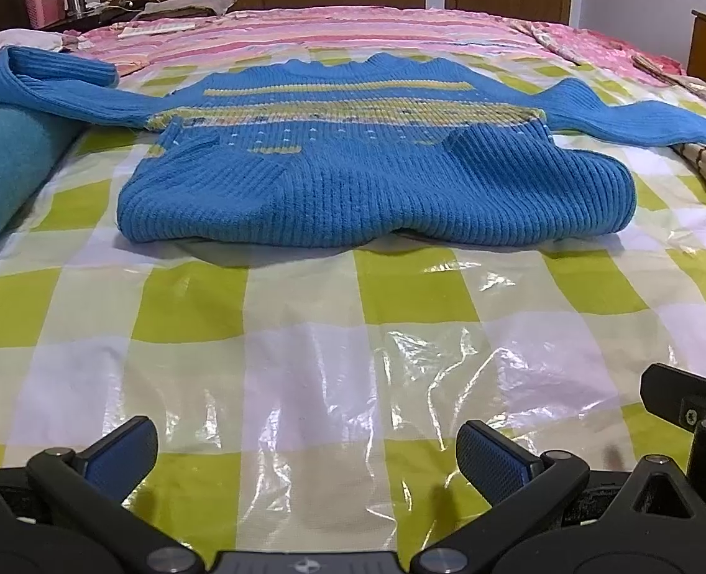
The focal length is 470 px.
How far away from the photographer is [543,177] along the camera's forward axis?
0.263m

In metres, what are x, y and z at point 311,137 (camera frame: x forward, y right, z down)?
(0.347, -0.031, -0.117)

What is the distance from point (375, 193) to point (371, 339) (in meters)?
0.088

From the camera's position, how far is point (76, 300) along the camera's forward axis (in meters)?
0.215

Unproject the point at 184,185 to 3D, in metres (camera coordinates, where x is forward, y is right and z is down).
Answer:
(0.277, -0.106, -0.066)

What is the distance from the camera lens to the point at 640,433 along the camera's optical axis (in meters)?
0.168

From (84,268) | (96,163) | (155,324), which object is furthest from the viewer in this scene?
(96,163)

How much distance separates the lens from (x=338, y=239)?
0.807 feet

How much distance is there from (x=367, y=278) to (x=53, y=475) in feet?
0.579

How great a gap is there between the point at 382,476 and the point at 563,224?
0.599ft

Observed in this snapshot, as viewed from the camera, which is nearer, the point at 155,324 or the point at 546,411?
the point at 546,411

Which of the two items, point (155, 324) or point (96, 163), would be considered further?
point (96, 163)

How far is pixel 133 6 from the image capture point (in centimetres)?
138.5

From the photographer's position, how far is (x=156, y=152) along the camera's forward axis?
32.7cm

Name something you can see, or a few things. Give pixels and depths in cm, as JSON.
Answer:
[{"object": "checked plastic sheet", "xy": [302, 331], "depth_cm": 20.3}, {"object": "blue knitted sweater", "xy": [352, 176], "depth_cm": 25.3}]

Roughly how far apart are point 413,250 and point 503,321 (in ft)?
0.213

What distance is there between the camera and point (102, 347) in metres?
0.193

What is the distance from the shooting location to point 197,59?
68.3cm
